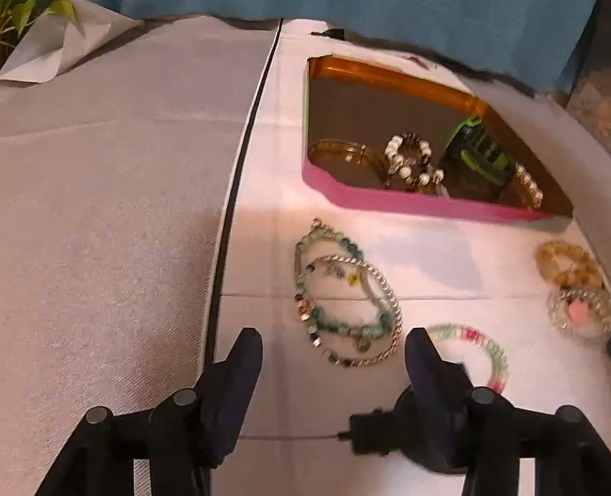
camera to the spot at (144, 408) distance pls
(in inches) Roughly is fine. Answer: About 4 in.
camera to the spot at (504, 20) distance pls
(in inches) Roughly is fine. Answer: About 14 in.
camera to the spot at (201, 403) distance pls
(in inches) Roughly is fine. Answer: About 3 in.
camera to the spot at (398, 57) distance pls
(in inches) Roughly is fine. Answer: About 18 in.
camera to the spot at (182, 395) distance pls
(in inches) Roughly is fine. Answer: About 3 in.
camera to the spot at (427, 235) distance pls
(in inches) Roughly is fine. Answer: About 7 in.
